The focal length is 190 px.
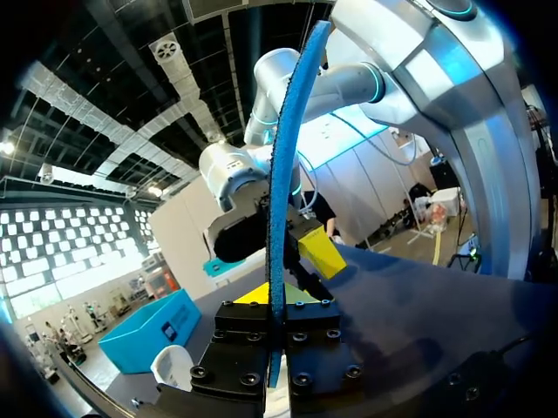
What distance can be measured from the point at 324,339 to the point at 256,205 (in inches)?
6.99

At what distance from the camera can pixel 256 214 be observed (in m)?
0.217

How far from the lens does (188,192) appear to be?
2278mm

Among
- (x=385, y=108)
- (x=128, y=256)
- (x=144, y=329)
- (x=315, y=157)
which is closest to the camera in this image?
(x=144, y=329)

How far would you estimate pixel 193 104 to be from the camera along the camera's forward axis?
3.781m

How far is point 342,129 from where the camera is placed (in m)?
1.651

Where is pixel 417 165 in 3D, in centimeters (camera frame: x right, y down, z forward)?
(207.2, -70.7, 209.9)

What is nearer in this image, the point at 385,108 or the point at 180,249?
the point at 385,108

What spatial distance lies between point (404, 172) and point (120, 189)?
789.5cm

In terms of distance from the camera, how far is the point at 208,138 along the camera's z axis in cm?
549.2

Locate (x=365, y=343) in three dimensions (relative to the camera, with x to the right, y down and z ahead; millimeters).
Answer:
(129, 192, 198)

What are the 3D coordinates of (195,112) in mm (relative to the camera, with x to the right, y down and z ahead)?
(-2205, -2713, 4080)

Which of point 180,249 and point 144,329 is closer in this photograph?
point 144,329

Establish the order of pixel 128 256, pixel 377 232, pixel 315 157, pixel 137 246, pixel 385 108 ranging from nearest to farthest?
pixel 385 108, pixel 315 157, pixel 377 232, pixel 128 256, pixel 137 246

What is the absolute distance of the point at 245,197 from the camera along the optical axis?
246 millimetres

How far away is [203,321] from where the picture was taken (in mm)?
564

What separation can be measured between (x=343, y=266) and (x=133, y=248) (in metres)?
6.998

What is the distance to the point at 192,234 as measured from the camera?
7.592 feet

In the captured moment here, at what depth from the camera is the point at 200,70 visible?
310.4 cm

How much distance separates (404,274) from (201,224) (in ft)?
7.758

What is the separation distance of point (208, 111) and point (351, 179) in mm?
4300

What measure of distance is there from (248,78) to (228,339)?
5.499m

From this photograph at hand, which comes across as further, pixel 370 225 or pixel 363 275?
pixel 370 225
